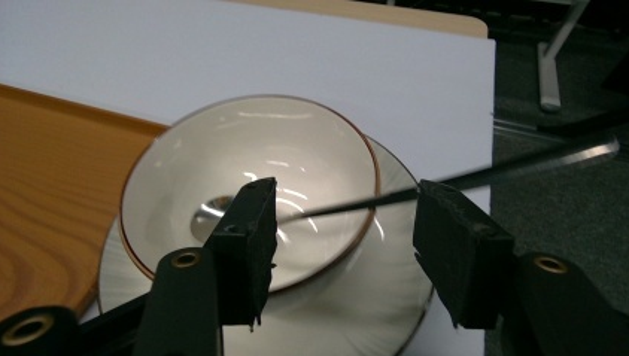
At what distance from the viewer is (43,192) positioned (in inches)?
9.11

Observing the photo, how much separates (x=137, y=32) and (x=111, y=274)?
1.063 ft

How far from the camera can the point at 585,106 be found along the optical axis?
1359 mm

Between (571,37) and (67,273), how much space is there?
88.81 inches

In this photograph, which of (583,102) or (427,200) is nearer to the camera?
(427,200)

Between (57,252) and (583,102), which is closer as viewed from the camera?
(57,252)

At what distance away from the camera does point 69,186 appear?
0.234 m

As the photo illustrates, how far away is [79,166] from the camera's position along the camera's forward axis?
24.6 centimetres

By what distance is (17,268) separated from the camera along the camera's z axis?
0.196m

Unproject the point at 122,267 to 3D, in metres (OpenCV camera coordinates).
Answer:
(-0.103, 0.048, 0.173)

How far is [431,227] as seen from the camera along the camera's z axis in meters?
0.087

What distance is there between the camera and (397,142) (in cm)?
26.1

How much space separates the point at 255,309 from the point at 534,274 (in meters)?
0.060

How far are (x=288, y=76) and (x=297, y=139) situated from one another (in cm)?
15.4

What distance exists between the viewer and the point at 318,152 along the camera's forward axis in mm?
182

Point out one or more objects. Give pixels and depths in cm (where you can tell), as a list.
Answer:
- spoon [385, 197]
- bowl [312, 149]: 18.3 cm
- wooden tray [43, 194]: 23.0 cm
- white saucer [371, 313]: 16.4 cm
- white table [297, 60]: 33.5 cm

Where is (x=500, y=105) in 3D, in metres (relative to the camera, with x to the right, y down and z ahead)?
(0.788, -0.310, 1.368)

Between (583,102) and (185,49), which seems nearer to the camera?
(185,49)
